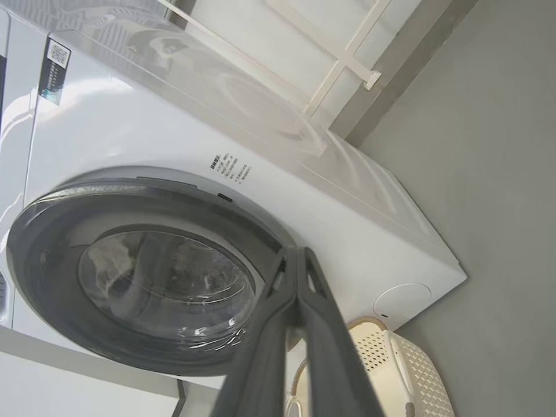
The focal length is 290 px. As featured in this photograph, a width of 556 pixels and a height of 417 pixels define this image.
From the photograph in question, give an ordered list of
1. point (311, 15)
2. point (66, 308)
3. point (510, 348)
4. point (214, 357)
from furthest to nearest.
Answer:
point (311, 15)
point (214, 357)
point (66, 308)
point (510, 348)

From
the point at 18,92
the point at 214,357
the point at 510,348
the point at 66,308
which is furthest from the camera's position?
the point at 214,357

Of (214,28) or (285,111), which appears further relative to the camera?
(214,28)

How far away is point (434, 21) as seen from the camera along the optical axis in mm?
856

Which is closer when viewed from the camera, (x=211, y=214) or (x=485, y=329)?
(x=211, y=214)

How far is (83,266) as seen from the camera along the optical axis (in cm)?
45.1

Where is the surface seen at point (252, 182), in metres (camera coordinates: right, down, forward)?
(-0.032, -0.033, 0.361)

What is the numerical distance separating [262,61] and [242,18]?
0.144 meters

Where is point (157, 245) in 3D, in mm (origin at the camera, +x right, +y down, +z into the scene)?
(-201, 62, 476)

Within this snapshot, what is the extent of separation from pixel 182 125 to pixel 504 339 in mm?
528

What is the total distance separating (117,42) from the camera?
0.350m

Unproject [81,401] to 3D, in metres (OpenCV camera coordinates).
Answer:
(-0.988, 0.971, 1.396)

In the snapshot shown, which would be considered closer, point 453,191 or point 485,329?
point 485,329

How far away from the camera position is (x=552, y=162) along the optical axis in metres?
0.434

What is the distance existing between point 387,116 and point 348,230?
0.762 meters

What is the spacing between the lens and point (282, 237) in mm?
380

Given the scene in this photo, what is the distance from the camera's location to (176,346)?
0.551m

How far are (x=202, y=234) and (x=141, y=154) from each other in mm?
122

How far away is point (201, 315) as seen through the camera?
1.853 ft

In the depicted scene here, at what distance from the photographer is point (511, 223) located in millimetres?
453

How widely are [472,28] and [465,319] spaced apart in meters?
0.839

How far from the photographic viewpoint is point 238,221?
13.57 inches

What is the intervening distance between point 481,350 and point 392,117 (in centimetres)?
78.2
